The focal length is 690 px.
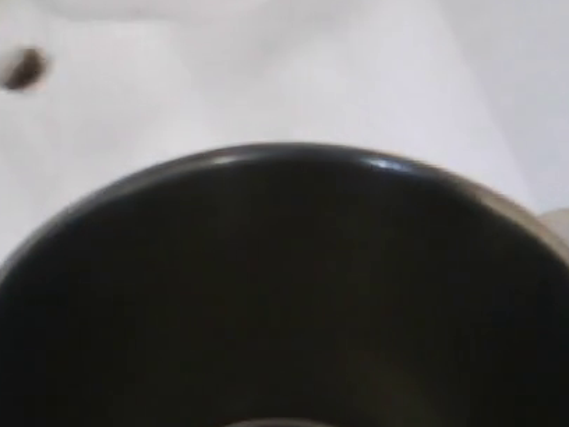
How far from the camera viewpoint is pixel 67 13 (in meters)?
0.420

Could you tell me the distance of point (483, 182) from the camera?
0.401 meters

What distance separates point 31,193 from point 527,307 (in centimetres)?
36.8

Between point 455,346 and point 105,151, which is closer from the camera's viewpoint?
point 455,346

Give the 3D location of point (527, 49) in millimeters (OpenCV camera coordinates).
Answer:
(138, -93, 401)

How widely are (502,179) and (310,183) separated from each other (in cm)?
30.8

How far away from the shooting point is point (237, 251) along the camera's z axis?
0.124 m

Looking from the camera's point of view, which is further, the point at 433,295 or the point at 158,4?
the point at 158,4

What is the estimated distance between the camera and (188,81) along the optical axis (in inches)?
16.32

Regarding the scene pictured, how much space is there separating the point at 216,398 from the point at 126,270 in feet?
0.128

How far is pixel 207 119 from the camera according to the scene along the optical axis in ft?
1.355

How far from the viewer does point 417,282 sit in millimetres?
120

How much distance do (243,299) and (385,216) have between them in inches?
1.29

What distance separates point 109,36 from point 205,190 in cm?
33.3

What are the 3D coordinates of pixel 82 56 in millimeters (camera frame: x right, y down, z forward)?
(-122, -95, 419)

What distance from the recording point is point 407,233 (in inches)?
4.57

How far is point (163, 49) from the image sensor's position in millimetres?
416

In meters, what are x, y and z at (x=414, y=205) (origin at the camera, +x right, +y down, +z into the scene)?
(0.021, -0.001, 0.113)

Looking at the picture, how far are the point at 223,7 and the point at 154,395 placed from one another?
326 mm

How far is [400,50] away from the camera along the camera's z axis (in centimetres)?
40.6

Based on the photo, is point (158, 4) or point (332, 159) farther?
point (158, 4)
